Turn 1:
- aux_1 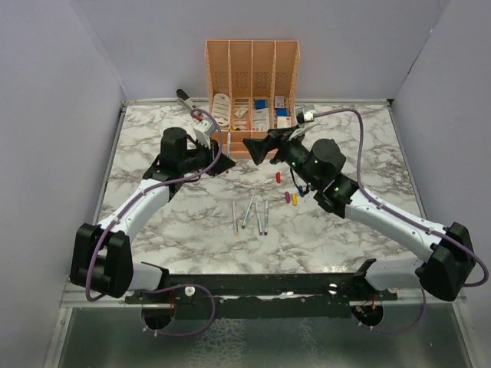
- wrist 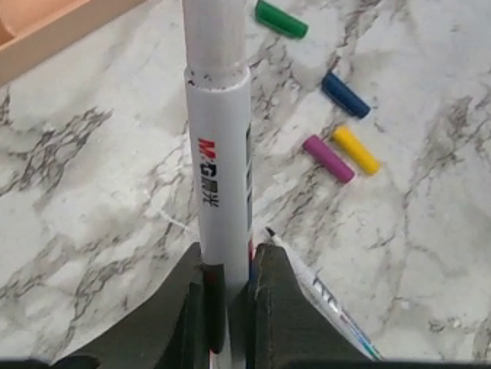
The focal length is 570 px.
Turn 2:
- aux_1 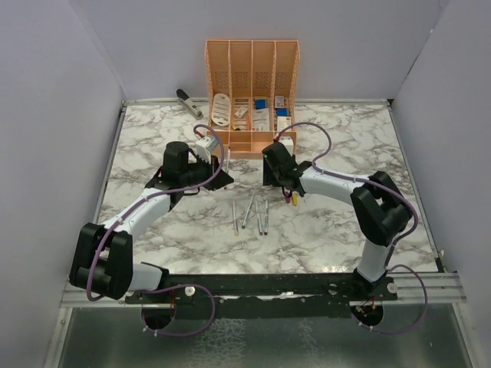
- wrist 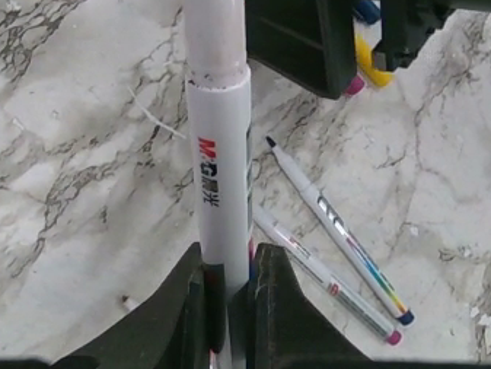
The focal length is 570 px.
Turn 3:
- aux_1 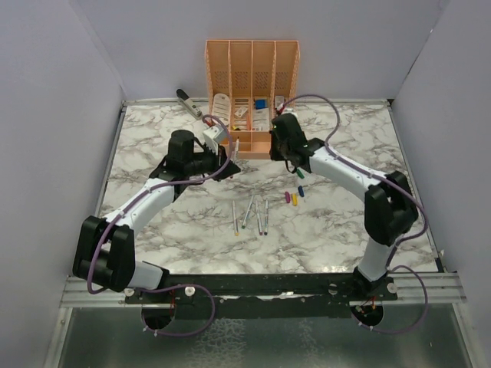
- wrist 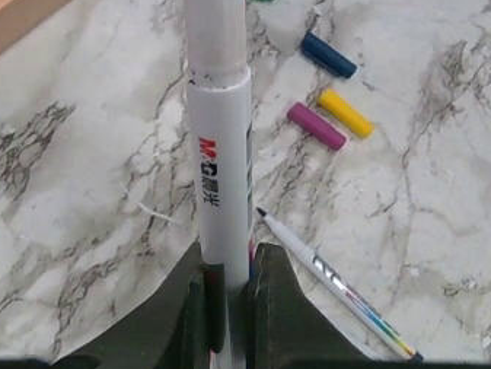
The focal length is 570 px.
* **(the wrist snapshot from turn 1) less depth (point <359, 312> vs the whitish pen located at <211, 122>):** whitish pen located at <211, 122>
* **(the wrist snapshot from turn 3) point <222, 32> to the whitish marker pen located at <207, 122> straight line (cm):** 1.5
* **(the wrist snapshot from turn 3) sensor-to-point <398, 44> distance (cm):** 42.2
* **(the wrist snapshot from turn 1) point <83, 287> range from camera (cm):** 31.0
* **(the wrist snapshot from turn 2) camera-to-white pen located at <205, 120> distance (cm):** 8.8
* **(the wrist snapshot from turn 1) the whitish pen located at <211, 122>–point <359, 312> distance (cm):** 31.0
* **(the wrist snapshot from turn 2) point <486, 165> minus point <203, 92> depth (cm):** 31.2
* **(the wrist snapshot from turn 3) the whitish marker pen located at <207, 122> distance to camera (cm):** 8.8
